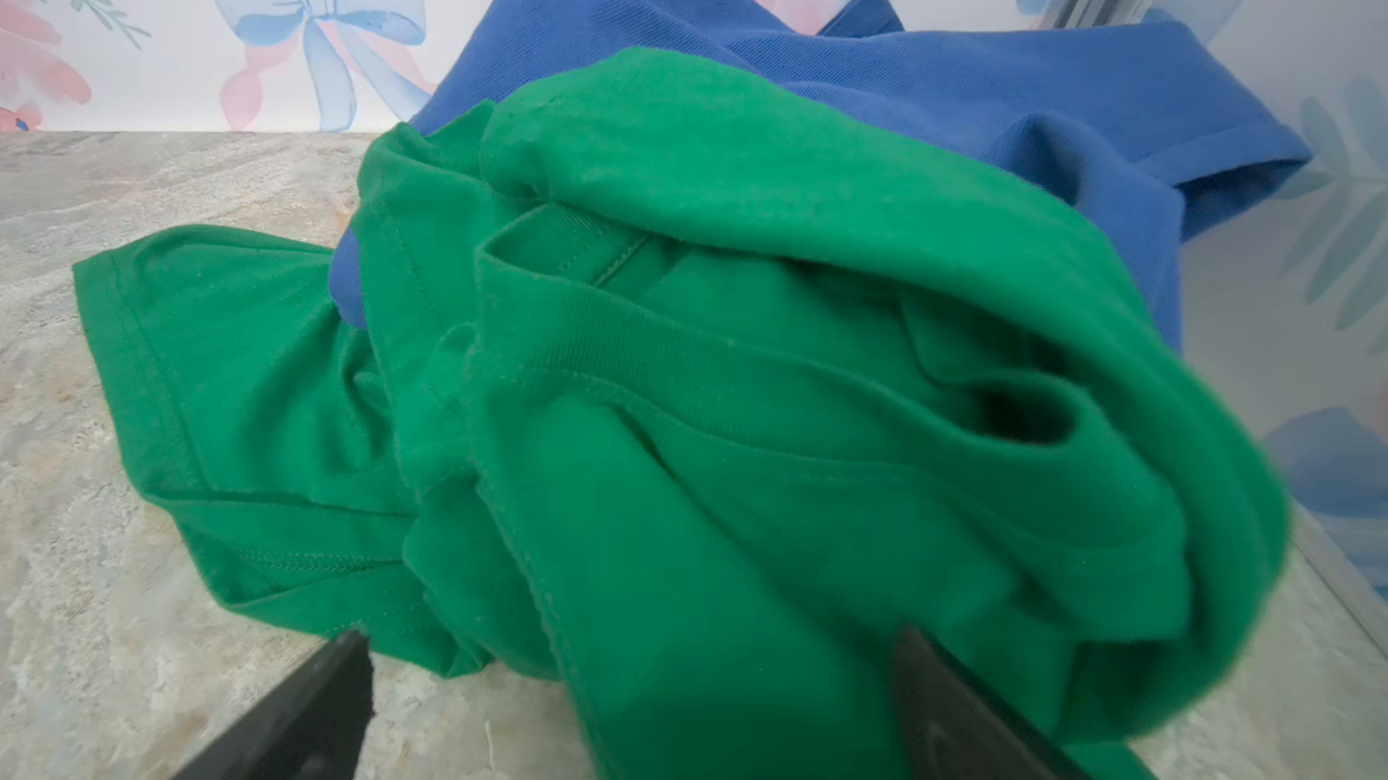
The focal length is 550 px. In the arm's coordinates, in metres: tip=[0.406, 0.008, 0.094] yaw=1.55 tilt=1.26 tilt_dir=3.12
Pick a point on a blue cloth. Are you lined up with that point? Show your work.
Blue cloth: pixel (1107, 113)
Where the gripper would land if lowered vertically: (628, 668)
Offset right in the picture ≈ 0.212 m
Offset up in the picture ≈ 0.204 m
Picture right, in the arm's axes = (cos(yaw), sin(yaw)) = (cos(1.55), sin(1.55)) = (0.021, 1.000)
Picture up, in the arm's axes = (-sin(yaw), cos(yaw)) = (-1.000, 0.021)
Move = offset right × picture right + offset up × picture up = 0.212 × (0.021, 1.000) + 0.204 × (-1.000, 0.021) = (-0.200, 0.216) m
Goal = tip + move = (0.406, 0.008) + (-0.200, 0.216) = (0.206, 0.224) m
Distance to move = √((-0.200)² + 0.216²) = 0.294 m
Lined up (within 0.02 m)? 0.294 ≥ 0.02, so no
